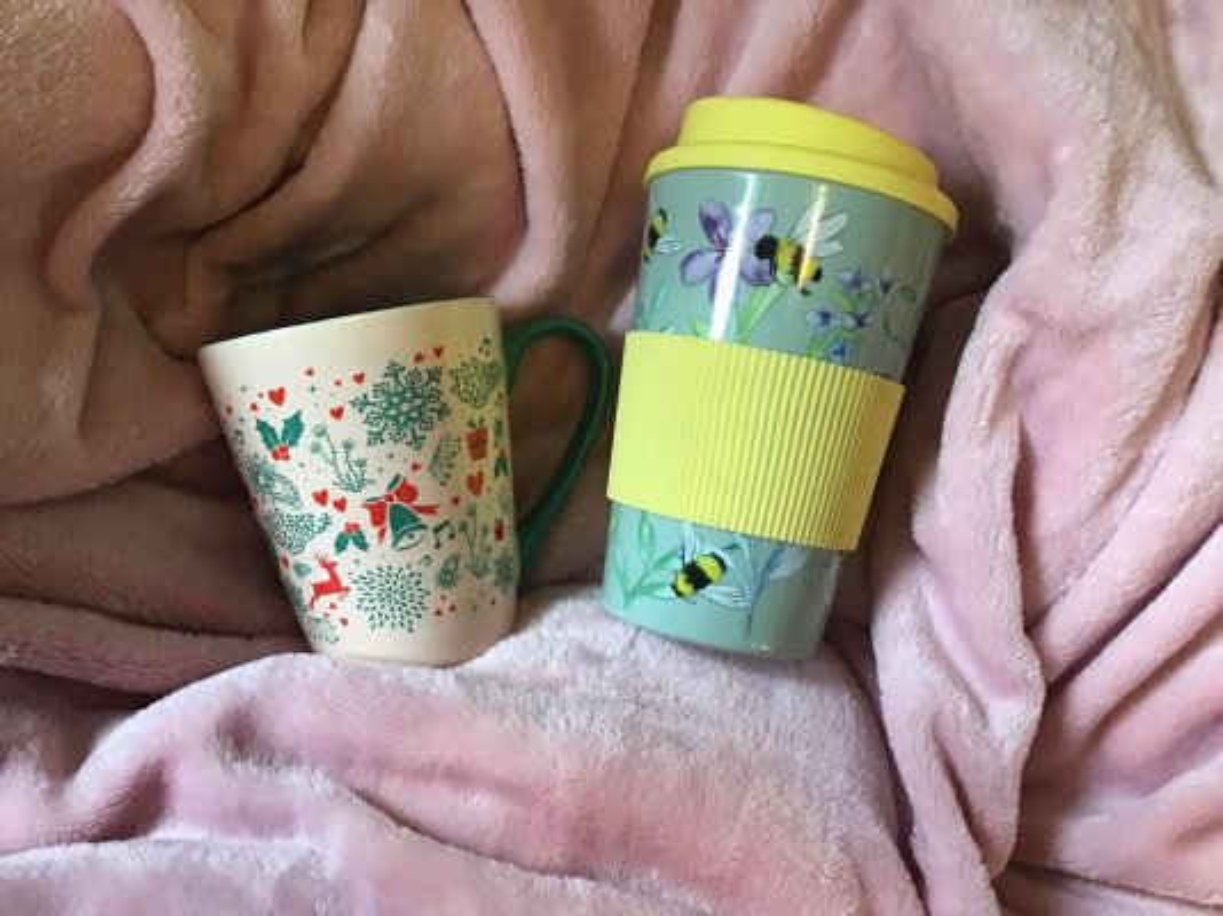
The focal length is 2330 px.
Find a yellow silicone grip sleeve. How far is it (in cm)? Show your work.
Location: (750, 438)
Endpoints: (617, 413), (880, 463)
Size in the image = sqrt((880 - 617)^2 + (463 - 413)^2) = 268 px
Physical size: about 7.6 cm
Depth = focal length * physical size / size in the image = 2330 * 7.6 / 268 = 66.1 cm
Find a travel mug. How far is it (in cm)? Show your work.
Location: (763, 369)
Endpoints: (704, 644), (814, 108)
Size in the image = sqrt((814 - 704)^2 + (644 - 108)^2) = 547 px
Physical size: about 15.5 cm
Depth = focal length * physical size / size in the image = 2330 * 15.5 / 547 = 66.0 cm
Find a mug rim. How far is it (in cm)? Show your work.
Location: (340, 324)
Endpoints: (195, 351), (486, 296)
Size in the image = sqrt((486 - 195)^2 + (351 - 296)^2) = 296 px
Physical size: about 8.4 cm
Depth = focal length * physical size / size in the image = 2330 * 8.4 / 296 = 66.1 cm
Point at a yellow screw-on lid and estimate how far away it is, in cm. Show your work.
Location: (805, 149)
Endpoints: (681, 127), (937, 177)
Size in the image = sqrt((937 - 681)^2 + (177 - 127)^2) = 261 px
Physical size: about 7.3 cm
Depth = focal length * physical size / size in the image = 2330 * 7.3 / 261 = 65.2 cm
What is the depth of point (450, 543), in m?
0.689
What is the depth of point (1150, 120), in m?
0.652
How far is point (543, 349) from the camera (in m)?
0.739
